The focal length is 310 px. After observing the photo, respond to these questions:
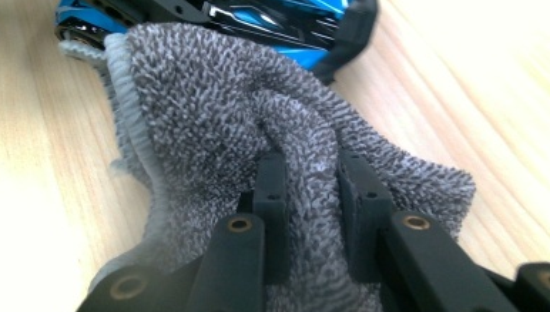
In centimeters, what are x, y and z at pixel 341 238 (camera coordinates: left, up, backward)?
(-1.6, -2.0, -7.3)

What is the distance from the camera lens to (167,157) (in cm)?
8.5

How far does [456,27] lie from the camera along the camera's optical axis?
0.155m

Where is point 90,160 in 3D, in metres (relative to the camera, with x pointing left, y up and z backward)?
(0.080, -0.002, -0.136)

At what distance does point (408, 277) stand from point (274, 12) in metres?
0.111

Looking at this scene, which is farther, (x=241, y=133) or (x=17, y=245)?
(x=17, y=245)

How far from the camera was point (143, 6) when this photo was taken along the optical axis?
0.104m

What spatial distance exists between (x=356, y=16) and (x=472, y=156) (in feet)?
0.249

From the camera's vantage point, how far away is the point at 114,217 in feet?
0.413

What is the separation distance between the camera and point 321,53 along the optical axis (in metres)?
0.117

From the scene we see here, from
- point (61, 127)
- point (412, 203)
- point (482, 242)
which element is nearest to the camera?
point (412, 203)

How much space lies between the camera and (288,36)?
0.124m

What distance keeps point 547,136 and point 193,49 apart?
0.150 meters

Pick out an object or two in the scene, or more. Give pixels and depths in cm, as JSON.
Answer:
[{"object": "grey knitted cloth", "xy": [217, 120], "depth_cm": 8.4}]

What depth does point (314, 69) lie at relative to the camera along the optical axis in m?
0.109

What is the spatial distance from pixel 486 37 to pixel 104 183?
0.193m

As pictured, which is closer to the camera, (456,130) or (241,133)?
(241,133)

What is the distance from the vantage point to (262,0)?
0.127 meters
